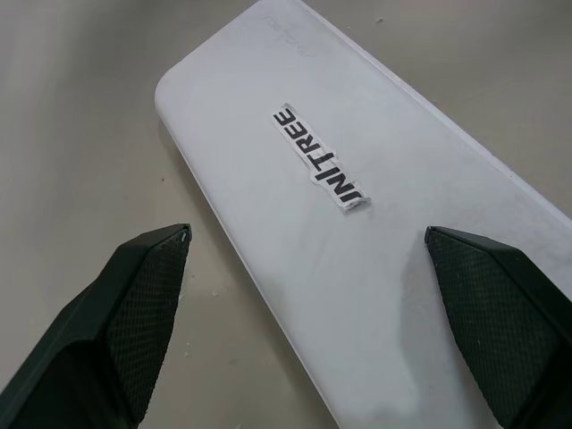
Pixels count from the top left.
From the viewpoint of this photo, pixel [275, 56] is 14.0 centimetres away.
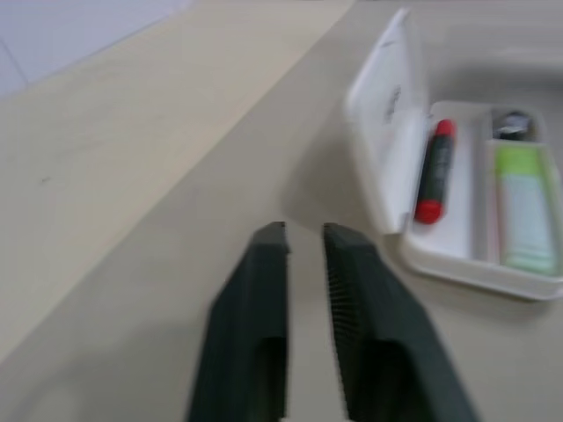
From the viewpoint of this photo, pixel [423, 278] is 18.9 centimetres away.
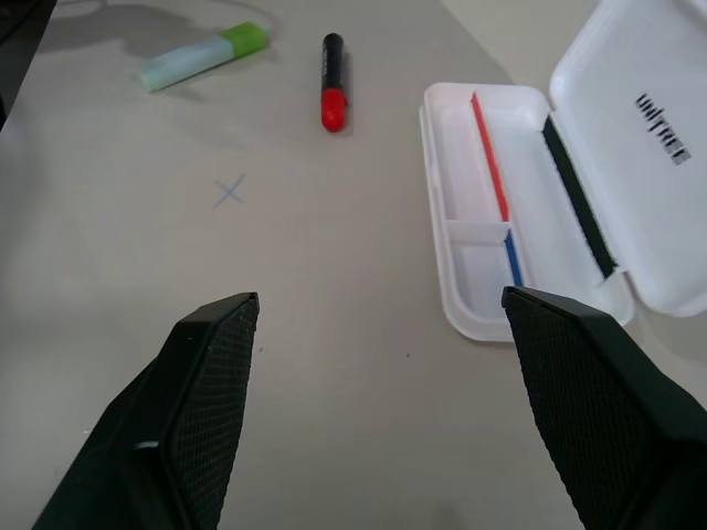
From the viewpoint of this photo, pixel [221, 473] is 7.4 centimetres away.
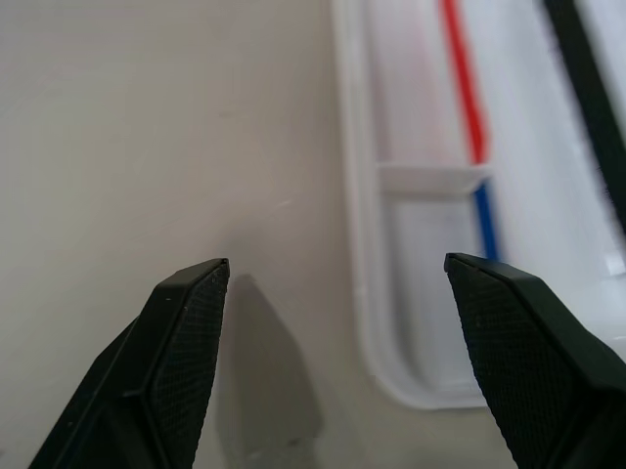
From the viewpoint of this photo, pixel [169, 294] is 7.3 centimetres away.
